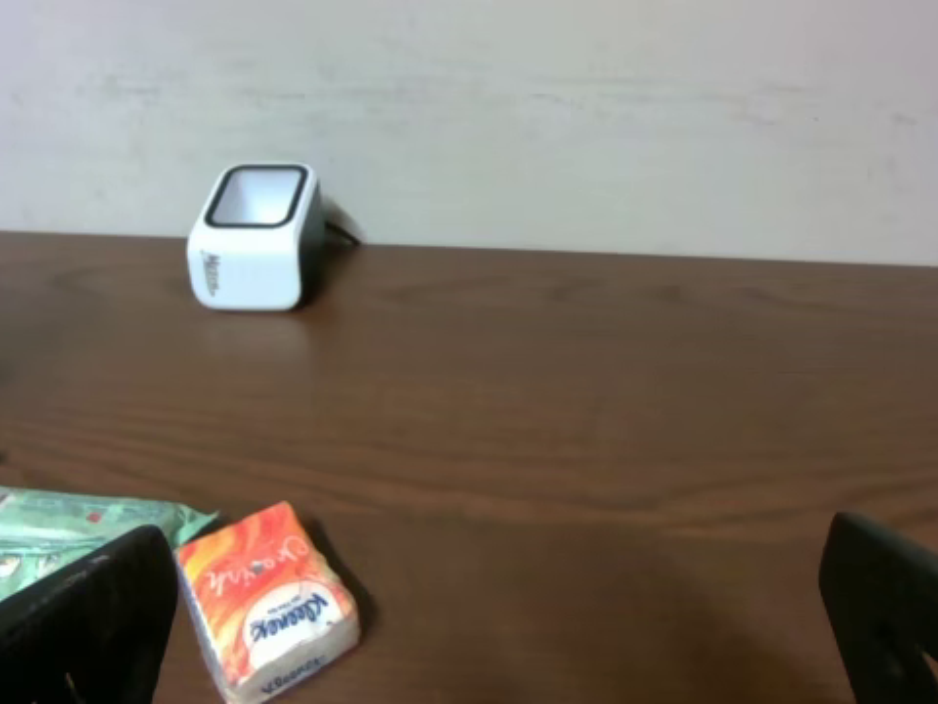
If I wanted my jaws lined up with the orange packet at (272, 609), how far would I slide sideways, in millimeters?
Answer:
left 81 mm
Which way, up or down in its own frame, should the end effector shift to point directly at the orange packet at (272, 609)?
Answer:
down
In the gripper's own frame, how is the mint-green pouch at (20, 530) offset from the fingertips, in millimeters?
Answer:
left 205 mm / down 115 mm / forward 143 mm
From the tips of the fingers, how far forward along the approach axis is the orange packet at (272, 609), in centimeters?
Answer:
~10 cm
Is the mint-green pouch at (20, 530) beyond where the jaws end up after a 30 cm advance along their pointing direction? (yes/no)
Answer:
no
